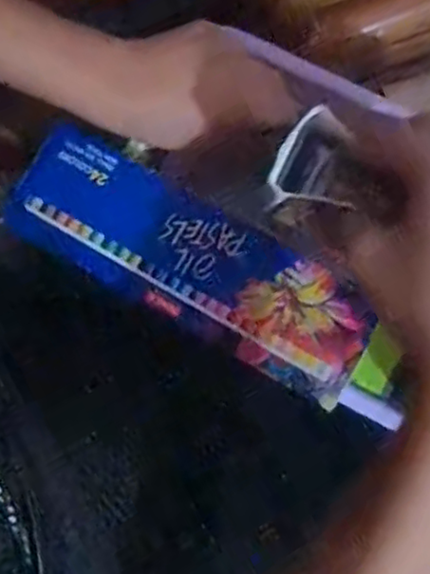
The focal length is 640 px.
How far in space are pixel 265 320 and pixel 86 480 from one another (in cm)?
11.9

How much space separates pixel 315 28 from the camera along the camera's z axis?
47.3 cm

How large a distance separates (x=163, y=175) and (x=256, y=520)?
0.623 feet

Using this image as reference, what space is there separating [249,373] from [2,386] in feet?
0.413

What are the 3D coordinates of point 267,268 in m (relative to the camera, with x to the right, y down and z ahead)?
(0.029, -0.010, 0.354)

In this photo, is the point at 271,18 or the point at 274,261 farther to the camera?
the point at 271,18

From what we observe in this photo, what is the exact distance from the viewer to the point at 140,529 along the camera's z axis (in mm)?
332

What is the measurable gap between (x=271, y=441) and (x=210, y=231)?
0.386 ft

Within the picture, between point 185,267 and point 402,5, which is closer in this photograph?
point 185,267

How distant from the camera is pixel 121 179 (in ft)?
1.218

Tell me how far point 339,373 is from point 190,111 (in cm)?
16.6

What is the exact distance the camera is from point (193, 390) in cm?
34.9

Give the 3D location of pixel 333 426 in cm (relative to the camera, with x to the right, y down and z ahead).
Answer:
(6.3, 7.3, 33.8)

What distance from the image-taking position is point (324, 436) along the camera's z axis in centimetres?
33.8

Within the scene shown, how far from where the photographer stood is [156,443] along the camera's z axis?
0.345m

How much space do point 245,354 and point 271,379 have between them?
20mm

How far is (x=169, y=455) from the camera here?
34.4cm

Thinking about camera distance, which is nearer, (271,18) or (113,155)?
(113,155)

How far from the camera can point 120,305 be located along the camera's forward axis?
36.3 centimetres

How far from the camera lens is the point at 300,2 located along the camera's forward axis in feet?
1.467

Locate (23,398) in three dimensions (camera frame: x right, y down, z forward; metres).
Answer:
(-0.097, 0.056, 0.348)
